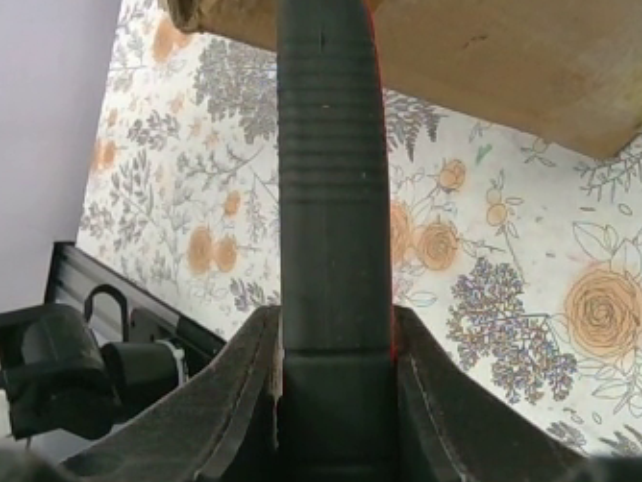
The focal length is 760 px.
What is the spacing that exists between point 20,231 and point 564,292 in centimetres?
63.7

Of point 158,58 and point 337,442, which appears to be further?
point 158,58

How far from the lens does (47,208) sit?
32.59 inches

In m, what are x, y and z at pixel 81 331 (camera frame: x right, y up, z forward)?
(-0.171, -0.064, 0.546)

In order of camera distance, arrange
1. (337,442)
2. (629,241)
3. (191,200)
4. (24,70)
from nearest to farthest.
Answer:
(337,442) → (629,241) → (191,200) → (24,70)

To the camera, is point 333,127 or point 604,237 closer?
point 333,127

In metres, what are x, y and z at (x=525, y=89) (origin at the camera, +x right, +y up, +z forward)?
(0.074, 0.055, 0.269)

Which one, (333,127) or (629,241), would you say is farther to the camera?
(629,241)

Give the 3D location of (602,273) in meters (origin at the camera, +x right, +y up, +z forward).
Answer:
(0.127, -0.015, 0.337)

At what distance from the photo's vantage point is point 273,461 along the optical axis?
0.379ft

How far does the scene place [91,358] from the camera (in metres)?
0.529

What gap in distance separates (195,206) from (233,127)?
0.259 ft

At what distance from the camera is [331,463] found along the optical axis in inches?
4.09

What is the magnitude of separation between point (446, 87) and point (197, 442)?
0.194 metres

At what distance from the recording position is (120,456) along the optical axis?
78 mm

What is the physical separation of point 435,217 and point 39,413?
295mm

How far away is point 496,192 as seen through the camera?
0.387 metres

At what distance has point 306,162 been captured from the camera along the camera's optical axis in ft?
0.368

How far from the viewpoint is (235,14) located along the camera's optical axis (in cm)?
20.1

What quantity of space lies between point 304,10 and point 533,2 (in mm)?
146

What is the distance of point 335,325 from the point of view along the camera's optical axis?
4.27 inches

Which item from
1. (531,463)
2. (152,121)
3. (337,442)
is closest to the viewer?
(531,463)

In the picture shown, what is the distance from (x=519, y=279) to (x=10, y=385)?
13.02 inches
